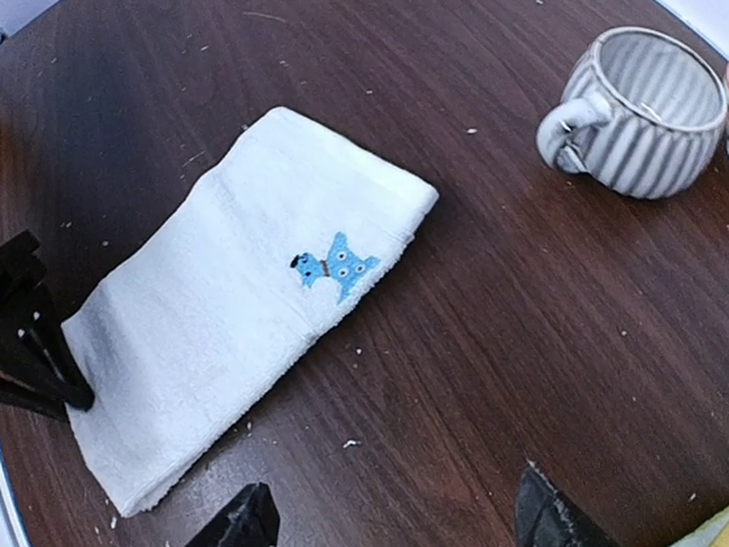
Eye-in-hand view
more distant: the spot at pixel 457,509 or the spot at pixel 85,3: The spot at pixel 85,3.
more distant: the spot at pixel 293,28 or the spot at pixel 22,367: The spot at pixel 293,28.
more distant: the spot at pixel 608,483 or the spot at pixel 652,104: The spot at pixel 652,104.
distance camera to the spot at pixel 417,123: 28.2 cm.
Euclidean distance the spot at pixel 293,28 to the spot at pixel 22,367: 32.6 cm.
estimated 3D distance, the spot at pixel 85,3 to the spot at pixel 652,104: 65.6 cm.
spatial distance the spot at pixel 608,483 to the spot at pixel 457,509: 8.2 cm.
